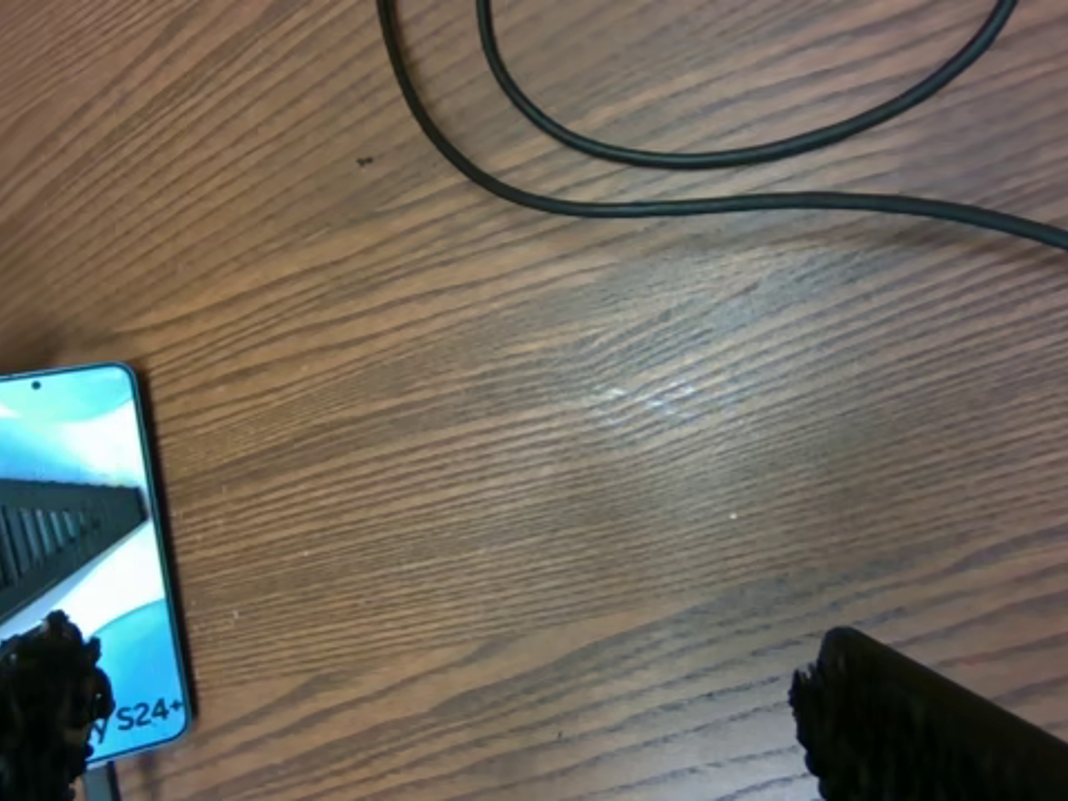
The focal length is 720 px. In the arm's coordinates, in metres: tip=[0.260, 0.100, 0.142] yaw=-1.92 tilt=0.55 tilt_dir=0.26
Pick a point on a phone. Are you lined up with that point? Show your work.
Phone: pixel (50, 426)
Where the gripper would land: (622, 509)
Error right in the image ≈ -0.226 m
Error up in the image ≈ 0.025 m
Image right, in the arm's axes = (cos(yaw), sin(yaw)) = (cos(-1.92), sin(-1.92)) = (-0.342, -0.940)
Image up, in the arm's axes = (-sin(yaw), cos(yaw)) = (0.940, -0.342)
Move = error right × image right + error up × image up = -0.226 × (-0.342, -0.940) + 0.025 × (0.940, -0.342) = (0.101, 0.204) m
Goal = tip + move = (0.260, 0.100) + (0.101, 0.204) = (0.361, 0.304) m
Length of the move = √(0.101² + 0.204²) = 0.228 m
Lined up (within 0.02 m)? 0.228 ≥ 0.02, so no
